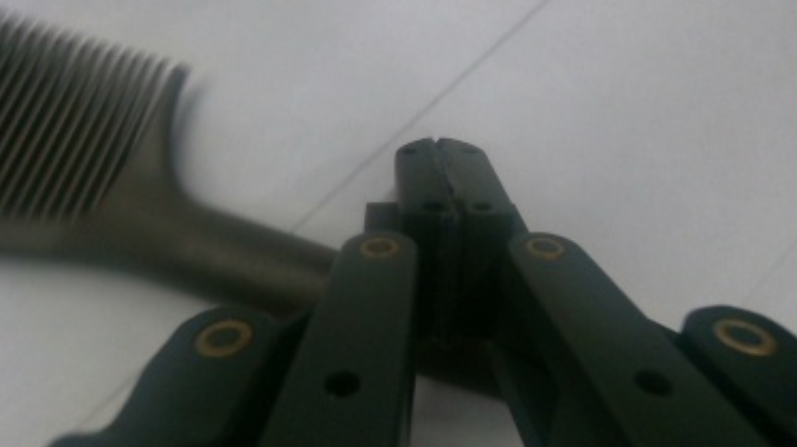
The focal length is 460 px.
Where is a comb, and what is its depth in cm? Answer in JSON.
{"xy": [67, 192], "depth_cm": 9.0}
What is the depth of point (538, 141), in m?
0.11
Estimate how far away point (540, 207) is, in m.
0.11
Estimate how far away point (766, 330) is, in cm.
6.3
